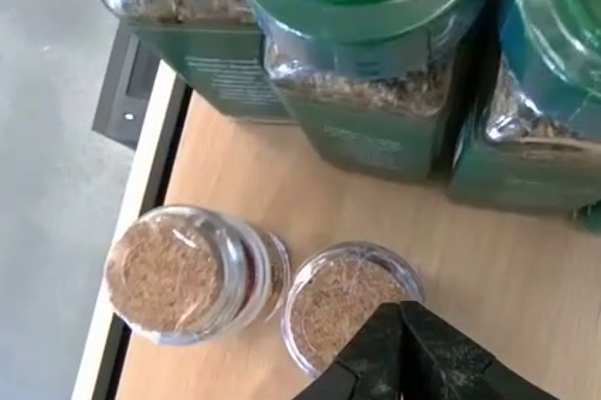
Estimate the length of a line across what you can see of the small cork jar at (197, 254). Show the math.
True size ≈ 3.5 cm
Edge pixels: (197, 207), (197, 341)
Apparent size = 341 − 207 = 134 px
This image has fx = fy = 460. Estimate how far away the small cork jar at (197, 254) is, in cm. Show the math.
Depth = focal length × true size ÷ apparent size = 460 × 3.5 ÷ 134 = 12.0 cm
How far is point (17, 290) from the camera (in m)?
1.097
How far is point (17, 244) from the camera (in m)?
1.103
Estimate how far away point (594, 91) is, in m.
0.062
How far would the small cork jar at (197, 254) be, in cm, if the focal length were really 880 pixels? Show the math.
Depth = focal length × true size ÷ apparent size = 880 × 3.5 ÷ 134 = 23.0 cm
